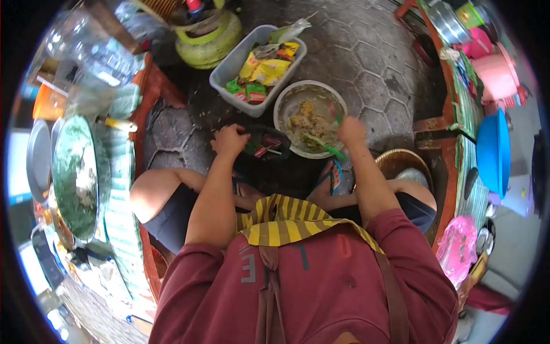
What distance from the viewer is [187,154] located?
616mm

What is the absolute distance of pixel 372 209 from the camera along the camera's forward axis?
0.317 m

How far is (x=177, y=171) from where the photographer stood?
349 mm

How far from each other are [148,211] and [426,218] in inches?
24.46

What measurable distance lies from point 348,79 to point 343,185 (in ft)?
1.559

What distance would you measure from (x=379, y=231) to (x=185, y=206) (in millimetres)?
373

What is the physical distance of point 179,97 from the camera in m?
0.572

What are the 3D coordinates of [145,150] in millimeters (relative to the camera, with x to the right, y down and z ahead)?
(-556, -96, 581)

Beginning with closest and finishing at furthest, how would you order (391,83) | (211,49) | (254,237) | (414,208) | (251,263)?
(251,263), (254,237), (414,208), (211,49), (391,83)

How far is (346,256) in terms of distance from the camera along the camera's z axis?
0.673 feet

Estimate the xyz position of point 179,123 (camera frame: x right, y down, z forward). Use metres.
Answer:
(-0.394, -0.200, 0.609)

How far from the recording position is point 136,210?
283 millimetres

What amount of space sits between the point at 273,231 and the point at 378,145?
673 mm

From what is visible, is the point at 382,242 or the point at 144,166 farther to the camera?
the point at 144,166

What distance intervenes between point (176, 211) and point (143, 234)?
175 millimetres

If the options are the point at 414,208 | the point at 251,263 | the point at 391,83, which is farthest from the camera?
the point at 391,83

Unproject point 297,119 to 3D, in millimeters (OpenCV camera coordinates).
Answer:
(75, -203, 635)

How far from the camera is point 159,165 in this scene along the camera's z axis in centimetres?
60.4

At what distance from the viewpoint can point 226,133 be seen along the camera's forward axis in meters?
0.416

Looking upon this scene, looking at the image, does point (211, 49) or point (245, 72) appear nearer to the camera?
point (211, 49)

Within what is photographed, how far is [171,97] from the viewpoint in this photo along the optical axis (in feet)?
1.691

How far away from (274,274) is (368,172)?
30.0cm

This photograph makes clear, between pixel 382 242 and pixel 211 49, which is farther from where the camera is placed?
pixel 211 49
